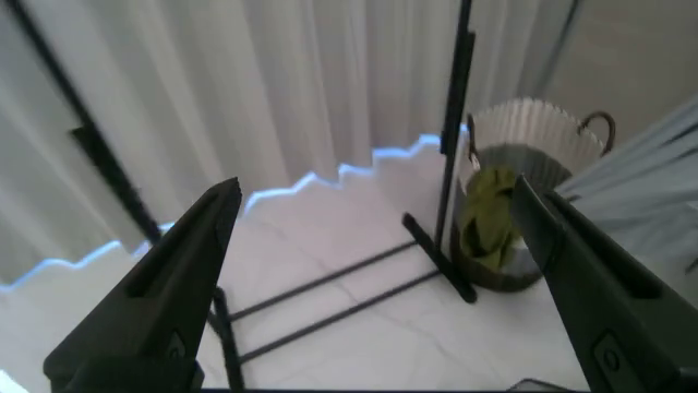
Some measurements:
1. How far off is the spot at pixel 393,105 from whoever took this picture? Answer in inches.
58.8
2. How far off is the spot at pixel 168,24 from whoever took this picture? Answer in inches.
38.1
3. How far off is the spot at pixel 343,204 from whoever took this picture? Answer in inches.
57.0
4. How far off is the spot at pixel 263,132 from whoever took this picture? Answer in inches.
51.7
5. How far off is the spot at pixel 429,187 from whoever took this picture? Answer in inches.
58.8
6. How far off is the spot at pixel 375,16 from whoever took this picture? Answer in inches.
48.2
